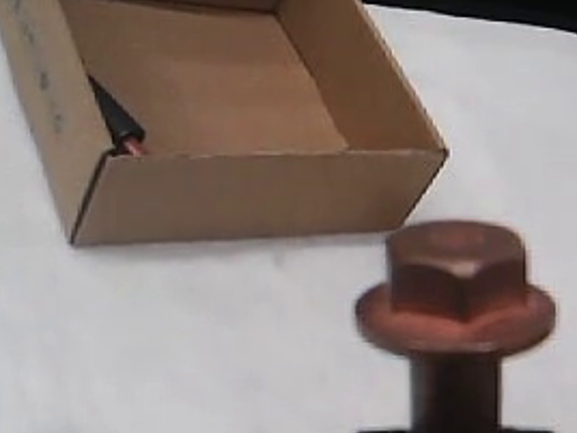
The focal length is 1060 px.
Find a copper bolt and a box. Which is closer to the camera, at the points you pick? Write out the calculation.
Copper bolt: at (455, 313), depth: about 9.9 cm
Box: at (214, 190), depth: about 39.9 cm
Compare the depths: 9.9 < 39.9
Closer: copper bolt
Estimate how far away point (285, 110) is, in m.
0.50
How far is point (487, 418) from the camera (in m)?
0.10
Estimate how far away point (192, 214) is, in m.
0.41
